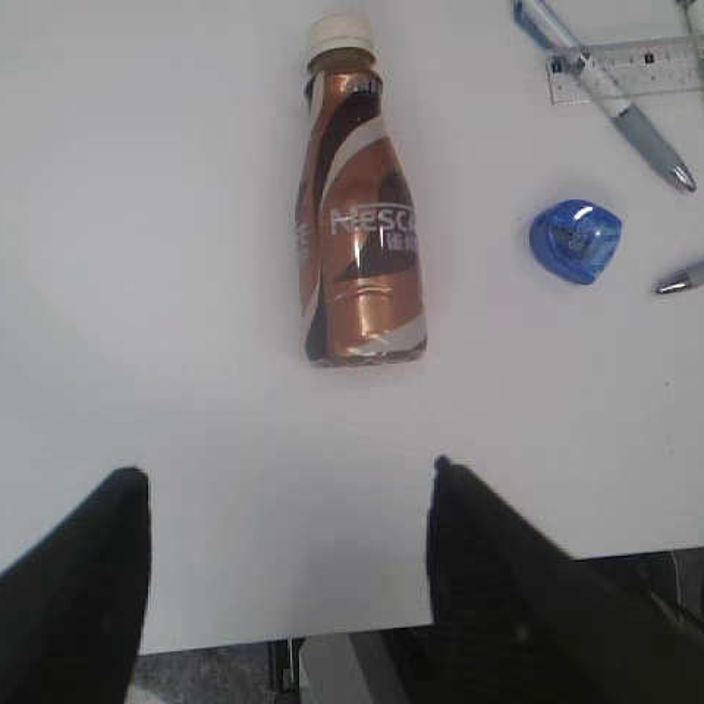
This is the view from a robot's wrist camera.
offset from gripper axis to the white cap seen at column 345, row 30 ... right: 3 cm; up: 8 cm
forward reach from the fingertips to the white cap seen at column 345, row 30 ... 27 cm
